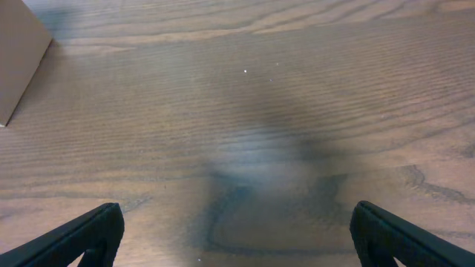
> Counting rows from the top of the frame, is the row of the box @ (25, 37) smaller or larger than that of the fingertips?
smaller
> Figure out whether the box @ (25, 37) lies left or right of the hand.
left
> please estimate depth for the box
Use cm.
about 25.9 centimetres
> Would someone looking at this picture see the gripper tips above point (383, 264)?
yes
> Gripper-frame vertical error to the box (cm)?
up 5.7 centimetres
